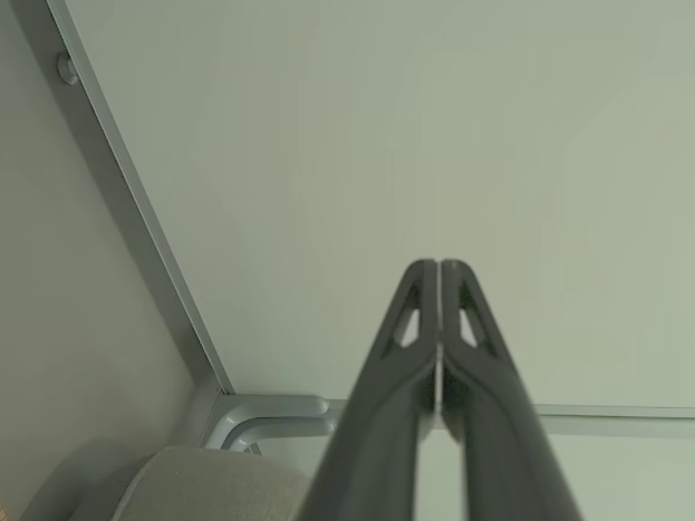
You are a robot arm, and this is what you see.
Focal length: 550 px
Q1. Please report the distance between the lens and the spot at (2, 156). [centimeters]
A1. It's 62 centimeters away.

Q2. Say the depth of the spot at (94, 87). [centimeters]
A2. Estimated at 65 centimeters.

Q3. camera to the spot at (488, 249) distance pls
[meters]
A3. About 0.67 meters from the camera.

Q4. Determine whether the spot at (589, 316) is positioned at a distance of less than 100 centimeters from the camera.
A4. Yes

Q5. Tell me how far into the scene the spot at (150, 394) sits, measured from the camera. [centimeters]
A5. Around 86 centimeters.

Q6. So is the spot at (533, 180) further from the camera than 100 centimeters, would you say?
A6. No

